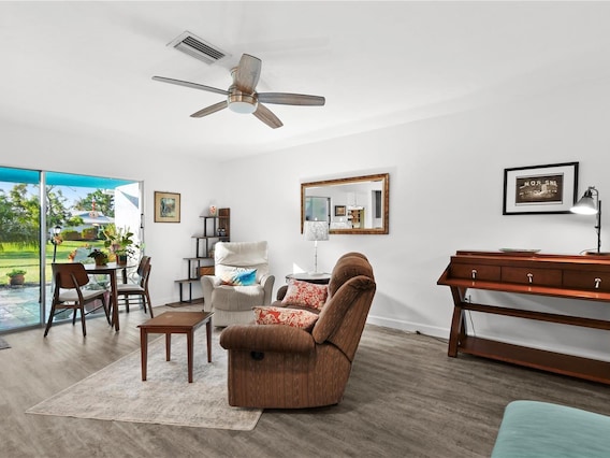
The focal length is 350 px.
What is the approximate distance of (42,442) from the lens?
81.1 inches

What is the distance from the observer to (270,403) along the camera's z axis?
235 centimetres

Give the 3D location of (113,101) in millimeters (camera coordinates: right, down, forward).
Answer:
(-1929, -1281, 3528)

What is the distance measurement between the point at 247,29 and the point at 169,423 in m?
2.59

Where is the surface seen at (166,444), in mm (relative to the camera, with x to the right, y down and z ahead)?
(-803, 1254, 2038)

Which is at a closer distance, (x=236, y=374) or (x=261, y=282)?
(x=236, y=374)

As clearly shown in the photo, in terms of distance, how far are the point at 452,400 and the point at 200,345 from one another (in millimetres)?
2485

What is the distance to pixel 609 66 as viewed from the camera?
2741 millimetres

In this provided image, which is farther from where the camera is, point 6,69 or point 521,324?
point 521,324

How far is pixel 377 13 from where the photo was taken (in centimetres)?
212

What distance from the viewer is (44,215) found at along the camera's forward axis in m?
4.49

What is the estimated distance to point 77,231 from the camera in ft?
15.9

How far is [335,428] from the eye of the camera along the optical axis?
7.21 feet

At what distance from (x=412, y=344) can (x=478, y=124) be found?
2.46 metres

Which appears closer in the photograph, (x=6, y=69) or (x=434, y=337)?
(x=6, y=69)

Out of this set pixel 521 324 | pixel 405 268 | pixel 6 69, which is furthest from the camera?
pixel 405 268

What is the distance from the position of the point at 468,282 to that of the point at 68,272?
4266 mm

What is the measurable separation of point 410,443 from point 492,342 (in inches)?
75.7

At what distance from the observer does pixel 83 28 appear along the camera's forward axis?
7.42 feet

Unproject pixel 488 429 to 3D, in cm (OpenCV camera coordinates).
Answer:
(116, 127, 219)

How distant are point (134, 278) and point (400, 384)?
4.38m

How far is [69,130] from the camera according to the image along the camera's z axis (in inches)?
178

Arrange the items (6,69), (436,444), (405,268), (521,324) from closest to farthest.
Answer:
(436,444), (6,69), (521,324), (405,268)
